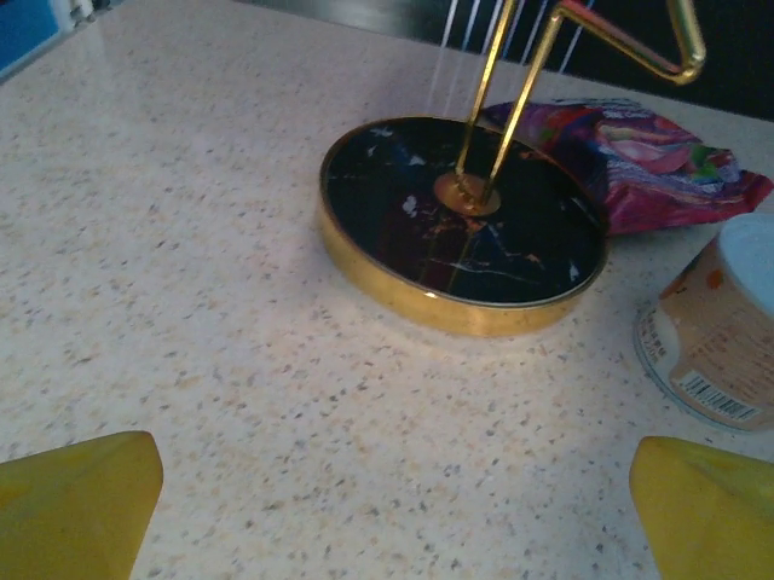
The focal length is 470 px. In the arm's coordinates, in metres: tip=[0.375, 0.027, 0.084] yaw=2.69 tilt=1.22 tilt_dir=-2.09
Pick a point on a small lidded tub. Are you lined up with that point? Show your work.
Small lidded tub: pixel (720, 326)
Where the gripper would land, going straight down: (348, 555)
Offset right in the picture ≈ 0.135 m
Offset up in the picture ≈ 0.075 m
Picture right, in the arm's axes = (cos(yaw), sin(yaw)) = (cos(2.69), sin(2.69)) = (-0.900, 0.436)
Picture up, in the arm's axes = (-sin(yaw), cos(yaw)) = (-0.436, -0.900)
Move = offset right × picture right + offset up × picture up = 0.135 × (-0.900, 0.436) + 0.075 × (-0.436, -0.900) = (-0.154, -0.009) m
Target = tip + move = (0.375, 0.027) + (-0.154, -0.009) = (0.221, 0.018) m
Length of the move = √((-0.154)² + (-0.009)²) = 0.154 m
Lined up (within 0.02 m)? 0.154 ≥ 0.02, so no
